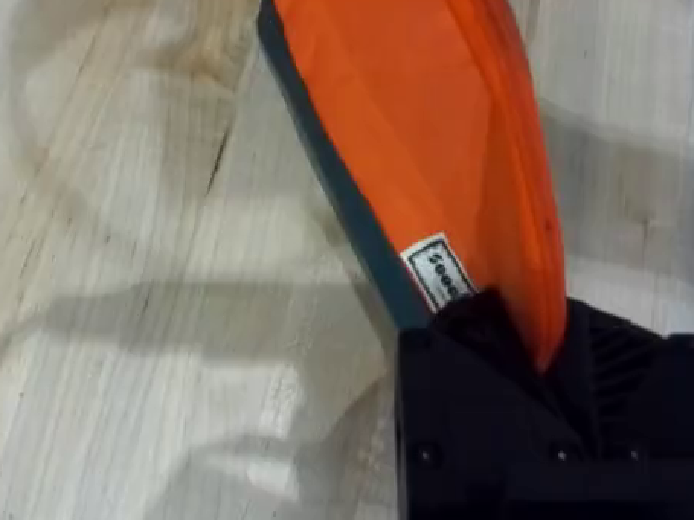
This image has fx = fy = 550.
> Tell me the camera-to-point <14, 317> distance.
9.1 inches
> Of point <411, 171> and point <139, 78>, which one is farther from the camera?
point <139, 78>
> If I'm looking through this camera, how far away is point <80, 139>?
9.8 inches
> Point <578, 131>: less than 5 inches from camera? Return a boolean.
false
